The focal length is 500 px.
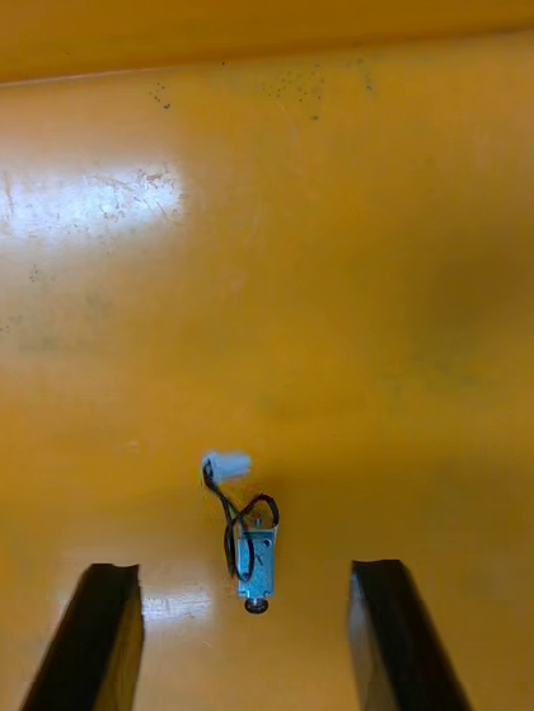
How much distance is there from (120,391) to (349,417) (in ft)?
0.215

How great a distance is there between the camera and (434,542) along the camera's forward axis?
0.151 m

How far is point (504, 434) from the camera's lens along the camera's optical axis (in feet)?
0.473

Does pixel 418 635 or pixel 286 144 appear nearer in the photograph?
pixel 418 635

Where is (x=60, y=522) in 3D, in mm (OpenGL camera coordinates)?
(-62, -50, -150)

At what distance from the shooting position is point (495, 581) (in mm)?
154

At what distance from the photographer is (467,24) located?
12.1cm

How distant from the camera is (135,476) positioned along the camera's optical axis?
0.147 meters

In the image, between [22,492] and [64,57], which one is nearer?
[64,57]

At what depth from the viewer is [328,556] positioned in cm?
15.2

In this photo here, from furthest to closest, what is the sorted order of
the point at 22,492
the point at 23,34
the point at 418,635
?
the point at 22,492 → the point at 23,34 → the point at 418,635

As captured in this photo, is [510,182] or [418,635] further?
[510,182]

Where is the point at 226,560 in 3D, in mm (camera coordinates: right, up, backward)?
(-12, -62, -152)

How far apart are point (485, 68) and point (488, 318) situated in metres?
0.064

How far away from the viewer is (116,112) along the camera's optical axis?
0.126m

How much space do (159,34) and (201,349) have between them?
0.080 metres

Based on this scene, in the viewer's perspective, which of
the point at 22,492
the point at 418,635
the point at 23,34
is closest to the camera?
the point at 418,635

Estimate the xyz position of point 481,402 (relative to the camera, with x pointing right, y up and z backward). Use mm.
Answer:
(60, -13, -142)

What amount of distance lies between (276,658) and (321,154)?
152 millimetres

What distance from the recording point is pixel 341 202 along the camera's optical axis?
131 mm

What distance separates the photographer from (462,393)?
142 mm

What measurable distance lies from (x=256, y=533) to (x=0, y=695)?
10.6cm

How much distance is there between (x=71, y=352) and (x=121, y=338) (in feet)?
0.049
